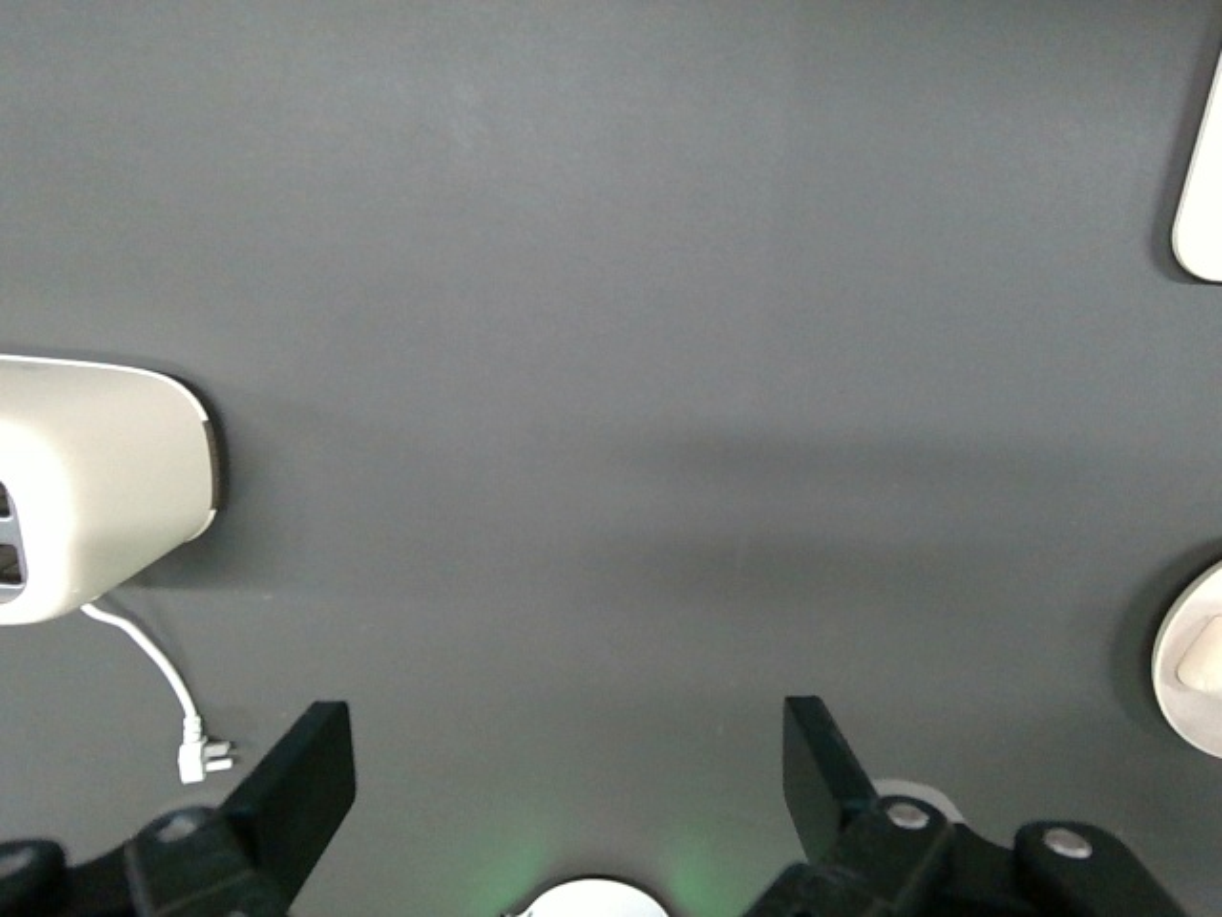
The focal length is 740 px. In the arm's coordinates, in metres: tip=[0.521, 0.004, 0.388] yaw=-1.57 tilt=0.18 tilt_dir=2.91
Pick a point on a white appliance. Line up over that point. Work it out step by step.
White appliance: at (96, 488)
Spot straight below the gripper: (625, 410)
Offset right in the image ≈ -0.303 m
Offset up in the image ≈ -0.016 m
Image right, in the arm's axes = (cos(yaw), sin(yaw)) = (cos(-1.57), sin(-1.57)) = (0.001, -1.000)
Image up, in the arm's axes = (-sin(yaw), cos(yaw)) = (1.000, 0.001)
Move = offset right · image right + offset up · image up = -0.303 · (0.001, -1.000) + (-0.016) · (1.000, 0.001) = (-0.016, 0.303) m
New position = tip + move = (0.521, 0.004) + (-0.016, 0.303) = (0.505, 0.307) m
Distance to move = √((-0.016)² + 0.303²) = 0.303 m
Already lined up (within 0.02 m)? 0.303 ≥ 0.02, so no
